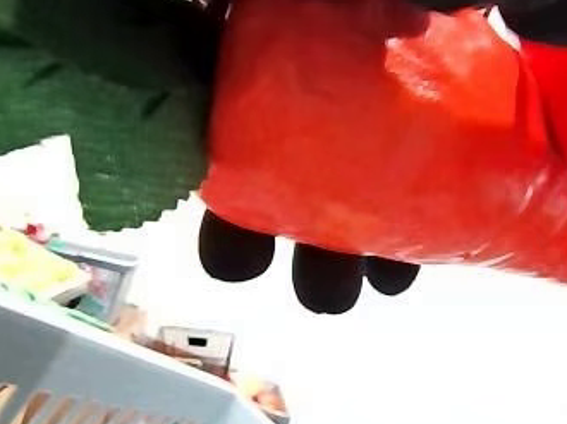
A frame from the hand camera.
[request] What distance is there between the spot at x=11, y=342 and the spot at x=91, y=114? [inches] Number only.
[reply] 6.0
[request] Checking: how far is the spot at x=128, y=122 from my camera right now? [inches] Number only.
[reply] 2.8
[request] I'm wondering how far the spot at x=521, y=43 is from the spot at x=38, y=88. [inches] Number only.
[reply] 3.0
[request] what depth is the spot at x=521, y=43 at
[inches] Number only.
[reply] 3.6
